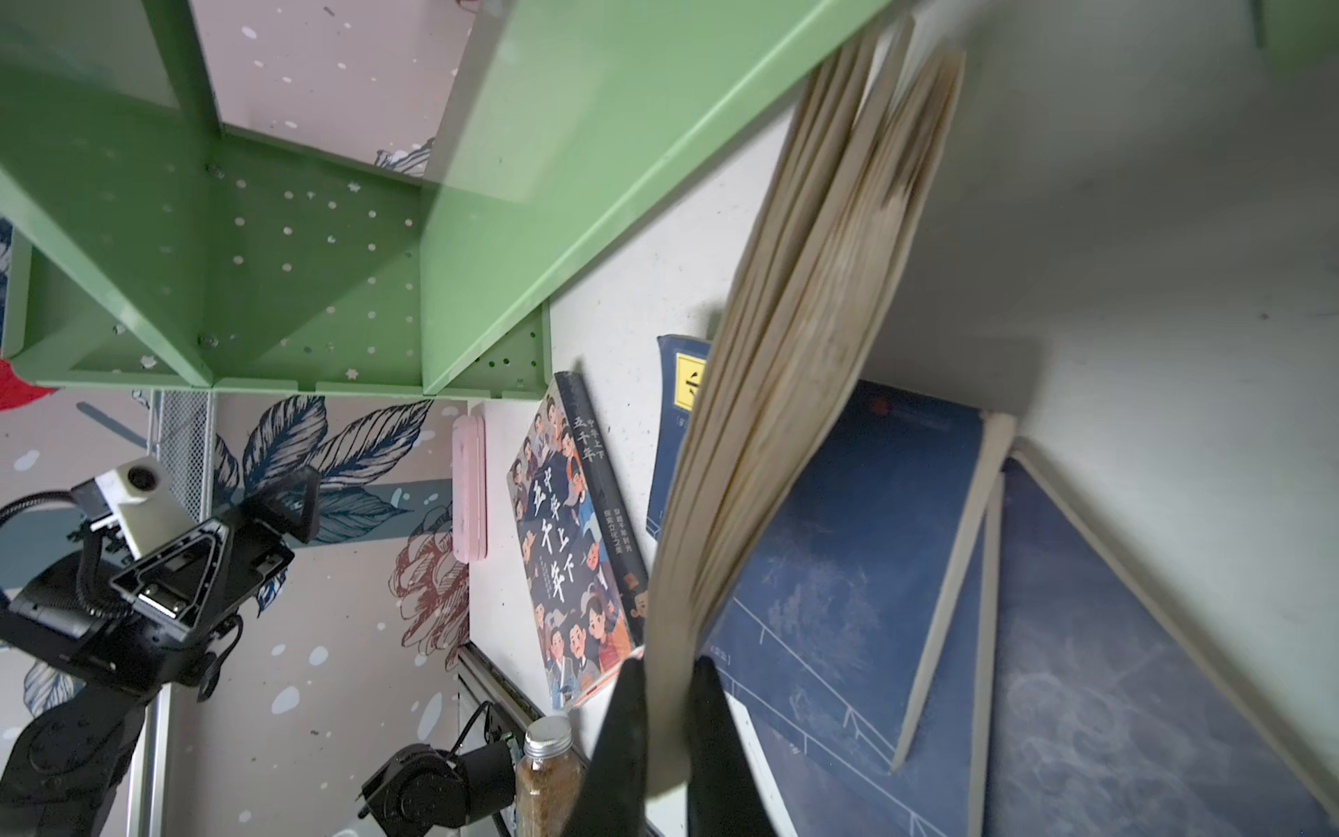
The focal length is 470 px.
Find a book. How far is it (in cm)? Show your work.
Pixel: (583, 562)
Endpoints: (548, 389), (607, 681)
Size in pixels = sqrt((607 - 548)^2 + (681 - 389)^2) = 298 px
Physical size ≈ 23.8 cm
Distance from the camera = focal length * physical size / size in pixels = 470 * 23.8 / 298 = 37.5 cm
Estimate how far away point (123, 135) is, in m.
0.34
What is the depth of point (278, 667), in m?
0.67
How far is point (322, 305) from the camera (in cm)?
39.8
